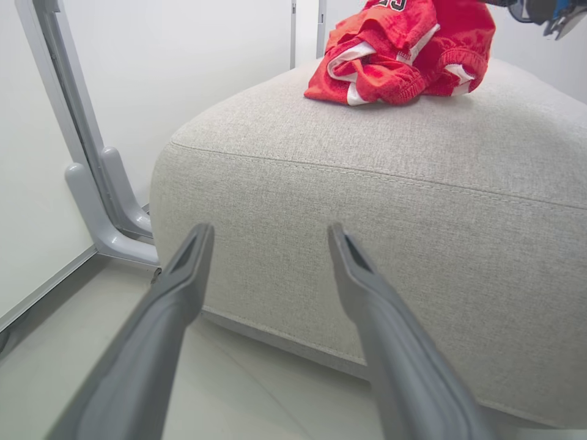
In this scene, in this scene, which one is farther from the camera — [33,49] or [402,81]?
[33,49]

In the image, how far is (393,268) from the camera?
0.258m

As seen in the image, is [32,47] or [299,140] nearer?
[299,140]

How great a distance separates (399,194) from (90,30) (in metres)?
0.564

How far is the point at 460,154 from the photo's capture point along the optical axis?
250 millimetres

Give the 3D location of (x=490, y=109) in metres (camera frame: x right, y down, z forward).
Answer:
(0.201, -0.113, 0.303)

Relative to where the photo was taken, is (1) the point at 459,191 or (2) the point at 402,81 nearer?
(1) the point at 459,191

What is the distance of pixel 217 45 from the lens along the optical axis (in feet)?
2.659

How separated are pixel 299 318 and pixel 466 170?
217mm

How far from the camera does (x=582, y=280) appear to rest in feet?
0.702

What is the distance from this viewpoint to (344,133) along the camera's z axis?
283 millimetres

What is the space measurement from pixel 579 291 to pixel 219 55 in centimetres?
91.0

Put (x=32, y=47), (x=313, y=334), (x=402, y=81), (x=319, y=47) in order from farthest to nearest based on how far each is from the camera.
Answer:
(x=319, y=47), (x=32, y=47), (x=313, y=334), (x=402, y=81)

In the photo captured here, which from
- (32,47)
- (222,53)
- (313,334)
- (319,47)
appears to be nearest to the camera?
(313,334)

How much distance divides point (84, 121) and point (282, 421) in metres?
0.574

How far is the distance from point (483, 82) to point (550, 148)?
18.5 cm

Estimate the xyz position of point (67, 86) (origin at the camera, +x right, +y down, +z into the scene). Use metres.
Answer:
(-0.369, -0.218, 0.451)

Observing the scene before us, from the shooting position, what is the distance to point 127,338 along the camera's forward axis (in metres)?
0.063

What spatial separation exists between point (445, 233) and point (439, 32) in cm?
22.9

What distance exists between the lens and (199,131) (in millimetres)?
333

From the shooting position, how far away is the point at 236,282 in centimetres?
34.0

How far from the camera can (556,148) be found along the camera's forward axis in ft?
0.807

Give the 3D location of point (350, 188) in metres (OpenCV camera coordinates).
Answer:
(0.048, -0.027, 0.256)
